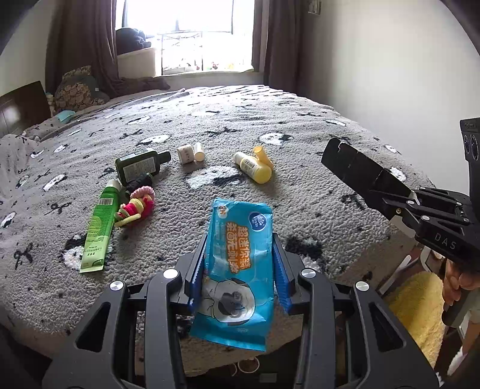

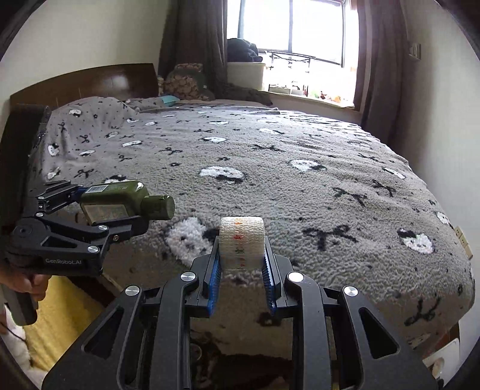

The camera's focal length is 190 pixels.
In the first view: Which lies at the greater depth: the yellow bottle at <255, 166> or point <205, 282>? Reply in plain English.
the yellow bottle at <255, 166>
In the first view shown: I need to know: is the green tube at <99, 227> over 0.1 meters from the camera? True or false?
True
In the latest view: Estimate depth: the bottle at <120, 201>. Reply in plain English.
About 0.135 meters.
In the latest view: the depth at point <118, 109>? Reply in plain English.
0.842 meters, roughly.
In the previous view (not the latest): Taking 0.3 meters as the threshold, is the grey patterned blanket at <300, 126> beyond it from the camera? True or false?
True
